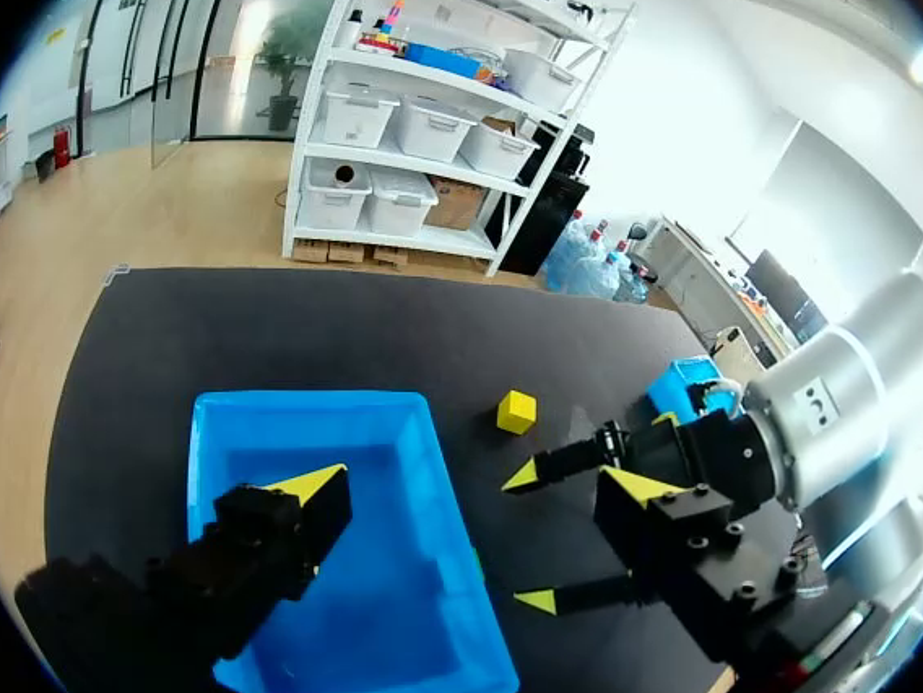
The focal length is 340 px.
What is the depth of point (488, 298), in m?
0.493
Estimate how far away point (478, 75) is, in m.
1.105
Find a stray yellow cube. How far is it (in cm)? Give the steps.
Pixel: (515, 414)
Endpoints: (516, 391), (516, 433)
Apparent span = 433 - 391 = 42 px
True span ≈ 4.4 cm
Distance = focal length * true span / apparent span = 340 * 4.4 / 42 = 35.6 cm
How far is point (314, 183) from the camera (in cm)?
120.4
